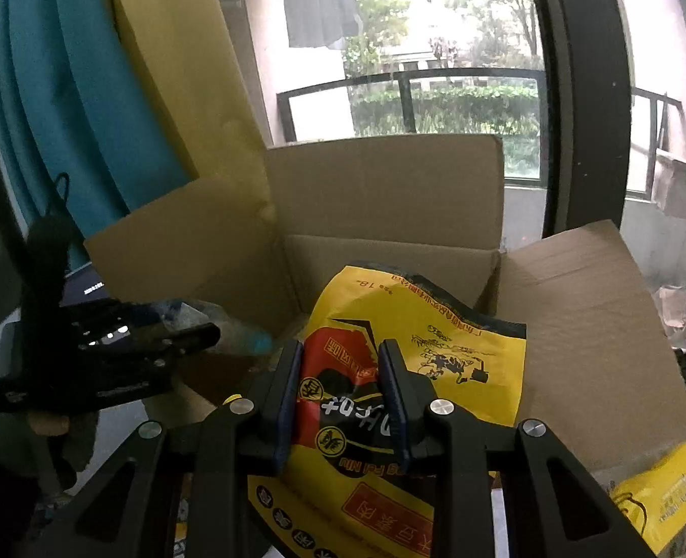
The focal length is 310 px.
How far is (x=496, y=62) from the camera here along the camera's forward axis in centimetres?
116.5

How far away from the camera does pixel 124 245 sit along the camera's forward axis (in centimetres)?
25.2

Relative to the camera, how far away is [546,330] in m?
0.16

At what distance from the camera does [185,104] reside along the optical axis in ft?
0.89

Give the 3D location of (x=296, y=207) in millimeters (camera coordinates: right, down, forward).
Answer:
(-56, -85, 361)

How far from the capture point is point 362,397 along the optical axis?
0.10m

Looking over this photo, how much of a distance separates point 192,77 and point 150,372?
29.2 centimetres

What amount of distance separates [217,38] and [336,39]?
0.83 meters

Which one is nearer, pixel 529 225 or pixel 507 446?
pixel 507 446

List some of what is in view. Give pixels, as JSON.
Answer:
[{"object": "box", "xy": [385, 259]}]

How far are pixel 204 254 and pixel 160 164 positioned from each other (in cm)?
12.0

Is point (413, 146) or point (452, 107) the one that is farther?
point (452, 107)

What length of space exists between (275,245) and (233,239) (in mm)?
61

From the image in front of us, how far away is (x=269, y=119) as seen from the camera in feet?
5.63

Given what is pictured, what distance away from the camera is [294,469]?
8.8 centimetres

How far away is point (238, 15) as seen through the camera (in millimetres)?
1148

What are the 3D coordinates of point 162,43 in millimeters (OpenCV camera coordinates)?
(-189, -243, 213)

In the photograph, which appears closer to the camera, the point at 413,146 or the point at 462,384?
the point at 462,384
